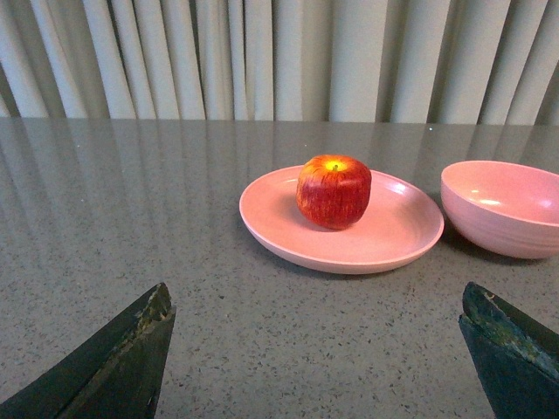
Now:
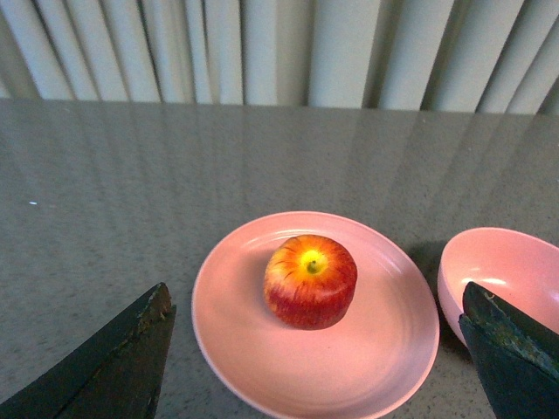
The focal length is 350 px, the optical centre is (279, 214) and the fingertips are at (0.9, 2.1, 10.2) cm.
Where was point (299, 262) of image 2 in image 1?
[325, 165]
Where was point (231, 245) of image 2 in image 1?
[268, 183]
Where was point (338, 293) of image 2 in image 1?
[356, 183]
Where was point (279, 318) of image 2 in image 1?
[309, 216]
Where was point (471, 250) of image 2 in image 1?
[470, 176]
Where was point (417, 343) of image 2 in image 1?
[426, 238]
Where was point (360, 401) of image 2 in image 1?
[381, 268]
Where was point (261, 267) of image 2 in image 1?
[293, 199]
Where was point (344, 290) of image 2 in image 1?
[361, 182]
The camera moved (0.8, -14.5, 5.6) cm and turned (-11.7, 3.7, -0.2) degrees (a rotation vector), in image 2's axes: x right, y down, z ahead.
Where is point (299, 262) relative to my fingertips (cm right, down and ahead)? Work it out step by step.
In image 1: (325, 165)
Lens distortion: small
With the camera's turn undone = (325, 165) rotated by (11.7, -3.7, 0.2) degrees = (304, 90)
Shift in y = 90 - 262 = -172 px
Pixels from centre = 90 - 214 = -124 px
Depth = (focal length * move down - pixels from centre * move ahead) / shift = (350 * (-14.5) - (-124) * 5.6) / (-172) = (-5075 - (-694.4)) / (-172) = -4380.6 / (-172) = 25.5 cm
Right of the camera = (x - centre x) * depth / focal length = (299 - 279) * 25.5 / 350 = 1.5 cm
Down from the camera = (y - centre y) * depth / focal length = (262 - 214) * 25.5 / 350 = 3.5 cm
Offset = (right, down, depth) - fingertips = (1.5, 3.5, 25.5) - (0.9, 2.1, 10.2) = (0.6, 1.4, 15.3) cm
Would the fingertips close on that exact spot? no
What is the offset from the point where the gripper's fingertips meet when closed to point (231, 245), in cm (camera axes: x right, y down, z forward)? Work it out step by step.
In image 1: (268, 183)
Lens distortion: small
With the camera's turn undone = (268, 183) rotated by (11.7, -3.7, 0.2) degrees = (245, 108)
Shift in y = 108 - 245 = -137 px
Pixels from centre = 108 - 214 = -106 px
Depth = (focal length * move down - pixels from centre * move ahead) / shift = (350 * (-14.5) - (-106) * 5.6) / (-137) = (-5075 - (-593.6)) / (-137) = -4481.4 / (-137) = 32.7 cm
Right of the camera = (x - centre x) * depth / focal length = (231 - 279) * 32.7 / 350 = -4.5 cm
Down from the camera = (y - centre y) * depth / focal length = (245 - 214) * 32.7 / 350 = 2.9 cm
Offset = (right, down, depth) - fingertips = (-4.5, 2.9, 32.7) - (0.9, 2.1, 10.2) = (-5.4, 0.8, 22.5) cm
Would the fingertips close on that exact spot? no
